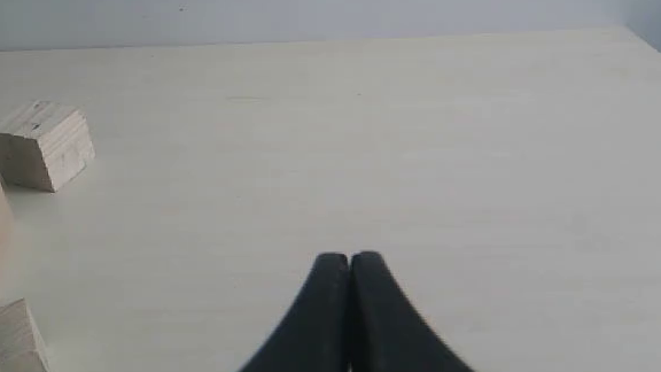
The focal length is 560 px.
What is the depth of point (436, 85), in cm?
59.0
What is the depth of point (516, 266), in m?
0.371
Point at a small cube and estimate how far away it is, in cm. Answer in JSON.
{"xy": [41, 147], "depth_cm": 41.8}
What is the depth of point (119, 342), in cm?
32.3
